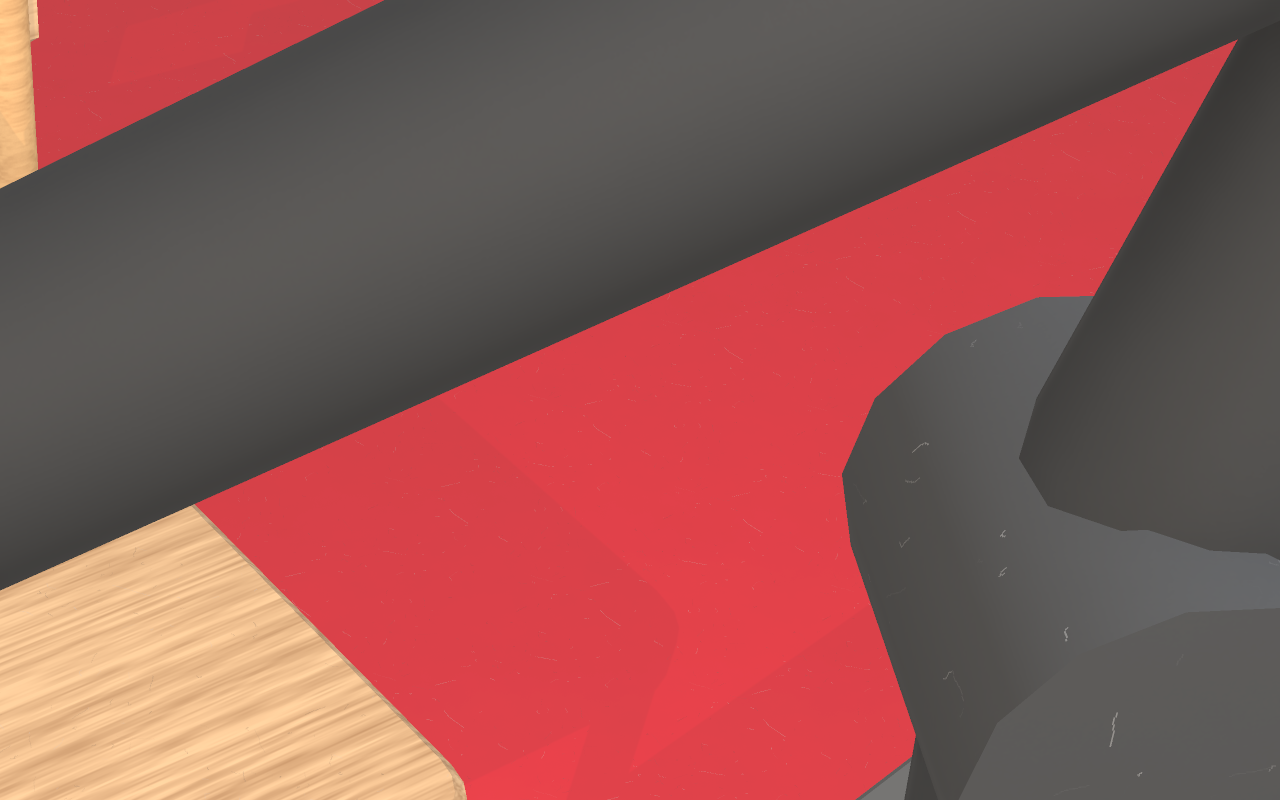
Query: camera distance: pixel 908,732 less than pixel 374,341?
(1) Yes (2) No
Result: 2
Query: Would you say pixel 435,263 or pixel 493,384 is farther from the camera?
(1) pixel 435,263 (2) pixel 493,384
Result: 2
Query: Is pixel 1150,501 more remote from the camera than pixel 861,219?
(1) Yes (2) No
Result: 2
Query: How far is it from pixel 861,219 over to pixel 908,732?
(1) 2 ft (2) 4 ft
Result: 1
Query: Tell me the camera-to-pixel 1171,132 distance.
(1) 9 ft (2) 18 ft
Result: 1
